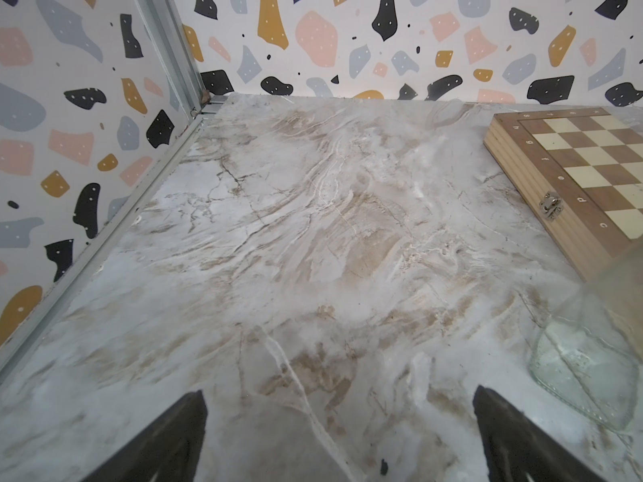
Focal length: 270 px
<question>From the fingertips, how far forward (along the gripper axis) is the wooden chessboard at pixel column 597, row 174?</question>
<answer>16.5 centimeters</answer>
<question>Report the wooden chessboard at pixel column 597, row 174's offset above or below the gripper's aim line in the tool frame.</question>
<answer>up by 4.0 centimeters</answer>
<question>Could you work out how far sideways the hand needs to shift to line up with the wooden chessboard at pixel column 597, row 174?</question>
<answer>right by 21.5 centimeters</answer>
